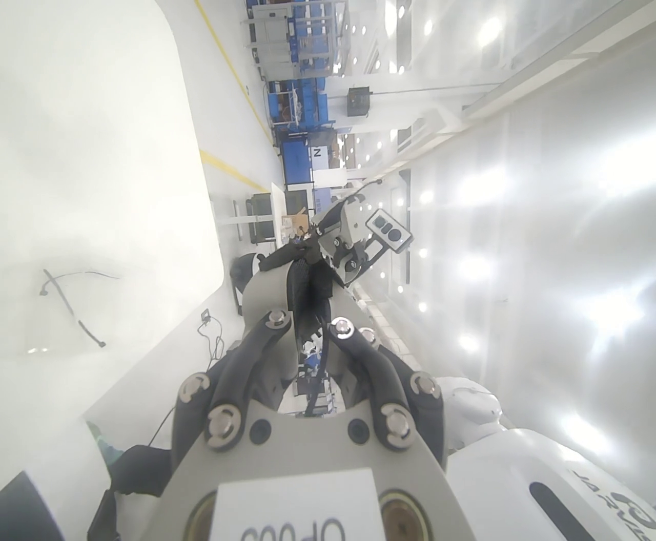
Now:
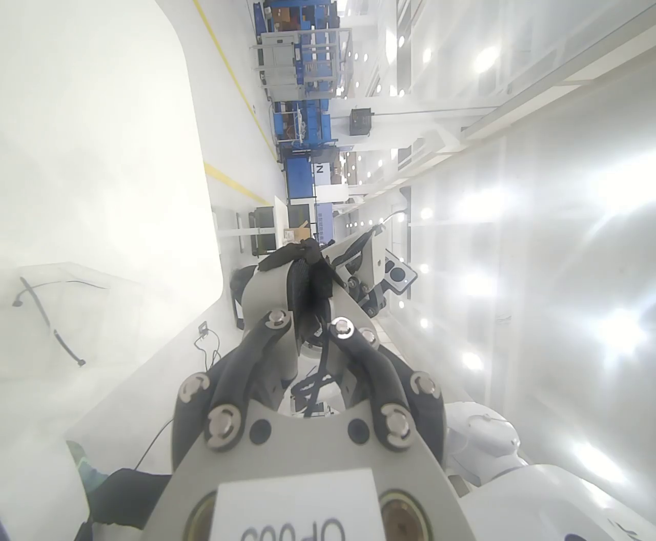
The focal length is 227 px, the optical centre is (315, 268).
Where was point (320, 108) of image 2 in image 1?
[316, 88]
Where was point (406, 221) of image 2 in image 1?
[405, 205]
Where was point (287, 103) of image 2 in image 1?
[281, 83]
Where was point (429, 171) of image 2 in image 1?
[429, 153]
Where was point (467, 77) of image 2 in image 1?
[470, 51]
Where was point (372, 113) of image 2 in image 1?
[370, 92]
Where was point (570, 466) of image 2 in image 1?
[559, 438]
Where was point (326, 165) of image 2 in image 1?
[323, 148]
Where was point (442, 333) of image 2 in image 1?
[440, 316]
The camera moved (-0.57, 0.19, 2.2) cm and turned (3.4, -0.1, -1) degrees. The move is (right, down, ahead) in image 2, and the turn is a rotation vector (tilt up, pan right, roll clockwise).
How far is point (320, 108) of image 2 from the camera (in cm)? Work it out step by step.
Match in image 1: (316, 88)
Lens distortion: small
Without the rotation = (316, 88) rotated by (-3.4, 0.1, 1) degrees = (319, 109)
Shift in x = 319 - 320 = -1 px, too small to triangulate
Depth ≈ 500.8 cm
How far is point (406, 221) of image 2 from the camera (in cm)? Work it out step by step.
Match in image 1: (405, 205)
Lens distortion: small
Without the rotation = (405, 205) rotated by (-3.4, 0.1, 1) degrees = (405, 221)
Shift in x = 405 - 406 = -1 px, too small to triangulate
Depth ≈ 639.9 cm
